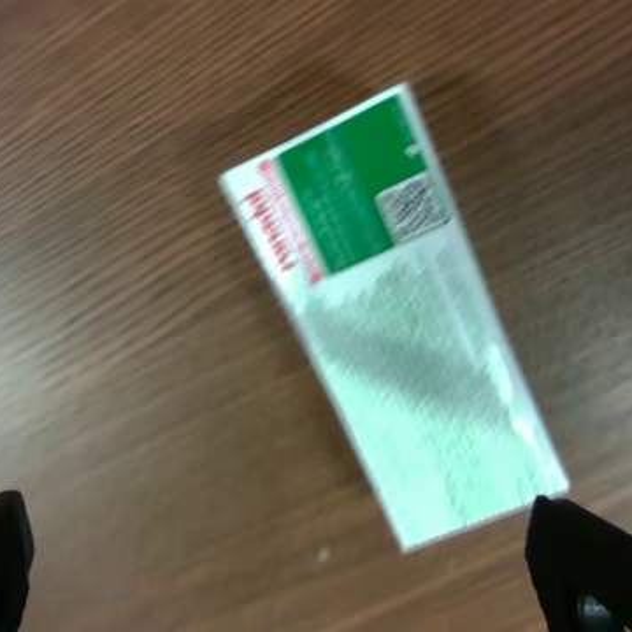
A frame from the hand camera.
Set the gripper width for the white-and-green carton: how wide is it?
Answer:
4.9 centimeters
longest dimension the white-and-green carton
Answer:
11.8 centimeters
